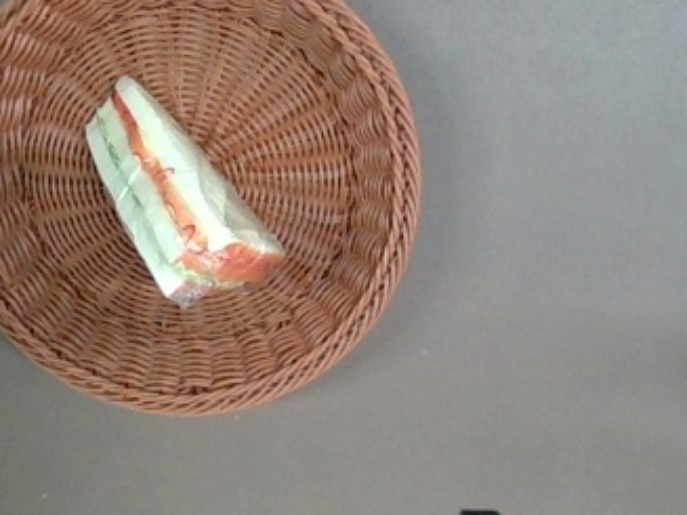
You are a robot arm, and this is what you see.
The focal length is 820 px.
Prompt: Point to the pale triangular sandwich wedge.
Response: 179,190

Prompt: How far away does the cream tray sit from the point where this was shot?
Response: not visible

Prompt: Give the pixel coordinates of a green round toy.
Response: not in this picture

